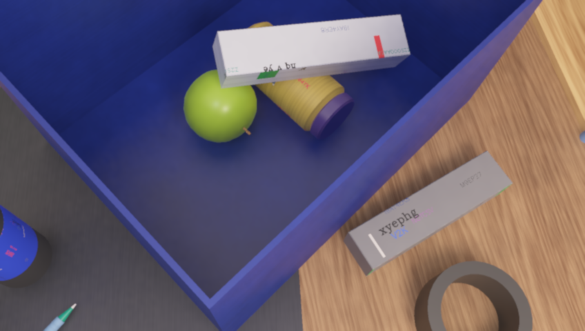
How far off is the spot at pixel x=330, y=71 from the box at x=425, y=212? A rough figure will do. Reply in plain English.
Looks like 18 centimetres.
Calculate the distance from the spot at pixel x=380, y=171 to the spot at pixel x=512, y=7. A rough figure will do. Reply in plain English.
Approximately 21 centimetres.
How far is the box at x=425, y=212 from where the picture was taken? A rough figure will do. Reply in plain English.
That's 56 centimetres.
